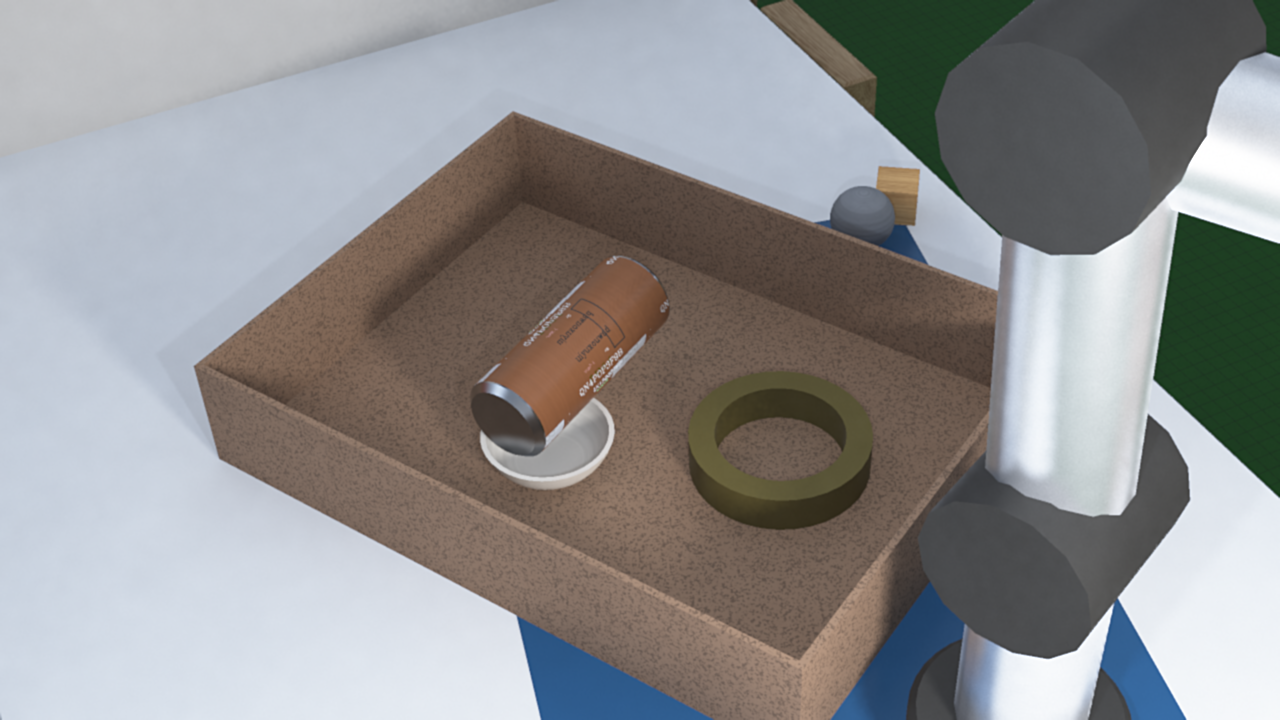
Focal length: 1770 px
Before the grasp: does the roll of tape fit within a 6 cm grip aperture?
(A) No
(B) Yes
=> A
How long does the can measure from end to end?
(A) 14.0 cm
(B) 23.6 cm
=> A
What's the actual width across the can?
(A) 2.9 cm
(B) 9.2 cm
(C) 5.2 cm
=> C
